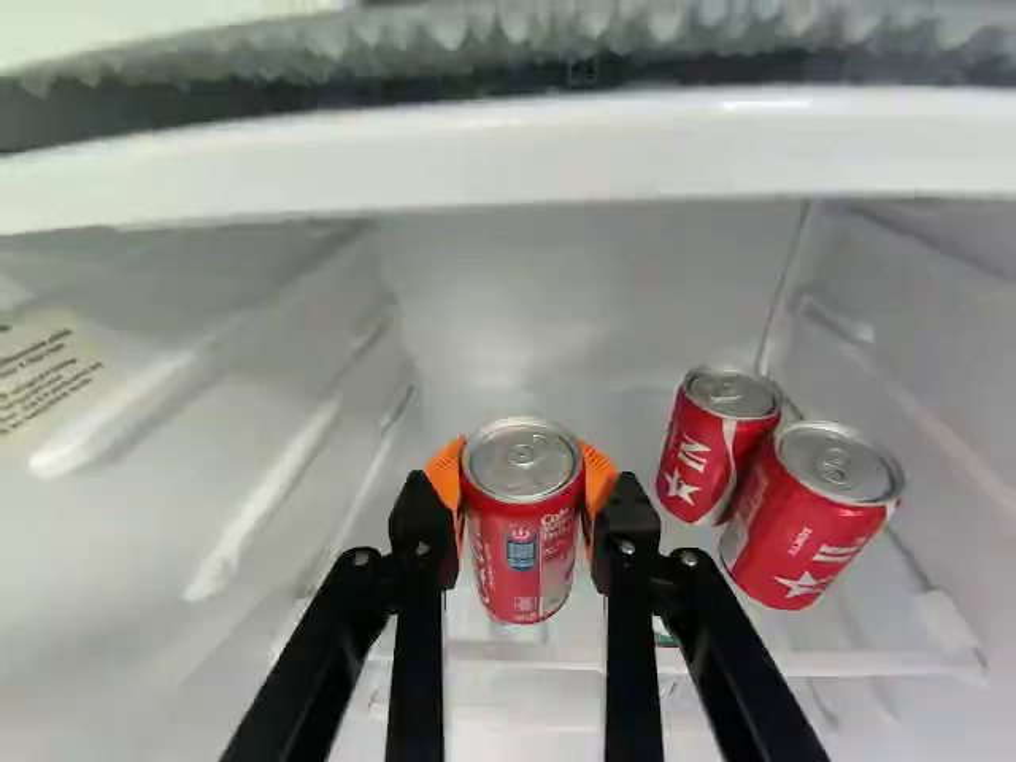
how far away is the red can at (x=724, y=408) from the camera in this shot
Use centimeters.
Answer: Somewhere near 21.3 cm.
